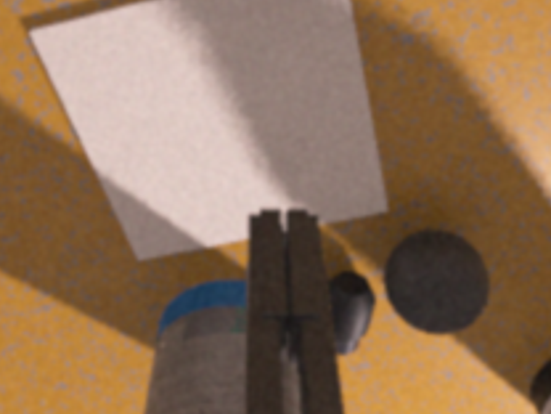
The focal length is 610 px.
camera depth of the tile at column 223, row 104 ... 21.1 cm
camera depth of the plug at column 350, row 309 ... 25.1 cm
camera depth of the ball at column 435, row 282 ... 22.5 cm
camera depth of the point at column 541, row 181 ... 24.0 cm
camera depth of the point at column 30, row 213 ... 24.3 cm
camera depth of the point at column 348, row 149 ... 22.5 cm
the point at column 366, row 370 distance to camera ... 30.9 cm
